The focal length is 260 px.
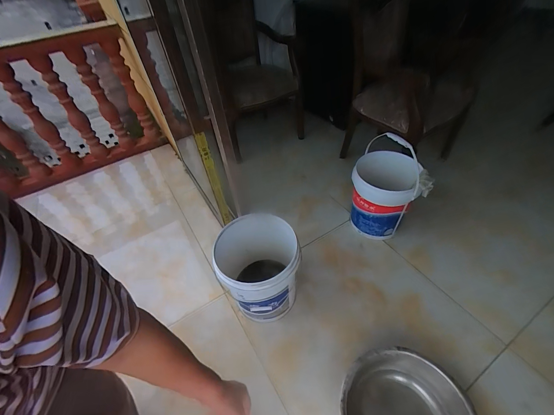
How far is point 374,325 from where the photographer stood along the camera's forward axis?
1.070 meters

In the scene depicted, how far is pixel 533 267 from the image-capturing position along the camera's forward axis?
123.4cm

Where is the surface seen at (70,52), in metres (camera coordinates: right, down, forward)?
(-1.425, -1.071, 1.824)

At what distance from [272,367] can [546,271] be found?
1.306m

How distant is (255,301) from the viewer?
951 mm

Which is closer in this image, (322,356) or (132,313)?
(132,313)

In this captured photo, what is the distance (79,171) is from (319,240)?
2.012 metres

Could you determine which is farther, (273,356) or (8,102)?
(8,102)

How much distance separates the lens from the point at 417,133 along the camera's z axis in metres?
1.314

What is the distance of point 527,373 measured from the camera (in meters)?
0.926

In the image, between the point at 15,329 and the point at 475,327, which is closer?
the point at 15,329

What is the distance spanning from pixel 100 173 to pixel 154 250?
4.002ft

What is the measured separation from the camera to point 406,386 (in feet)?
2.882

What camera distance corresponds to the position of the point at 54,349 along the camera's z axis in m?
0.205

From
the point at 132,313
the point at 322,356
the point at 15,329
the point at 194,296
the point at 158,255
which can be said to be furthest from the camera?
the point at 158,255

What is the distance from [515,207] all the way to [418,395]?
3.674 feet

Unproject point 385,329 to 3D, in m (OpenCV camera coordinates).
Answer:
(0.433, 0.487, 1.056)

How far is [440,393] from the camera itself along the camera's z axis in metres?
0.814

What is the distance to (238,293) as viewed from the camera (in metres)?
0.901

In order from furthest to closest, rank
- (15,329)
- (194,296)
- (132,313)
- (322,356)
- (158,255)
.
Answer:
(158,255)
(194,296)
(322,356)
(132,313)
(15,329)

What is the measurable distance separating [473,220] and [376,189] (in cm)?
67.3

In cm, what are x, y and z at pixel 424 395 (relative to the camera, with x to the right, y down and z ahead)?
(46.3, 58.9, 82.9)

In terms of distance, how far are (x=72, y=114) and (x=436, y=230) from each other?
2.533m
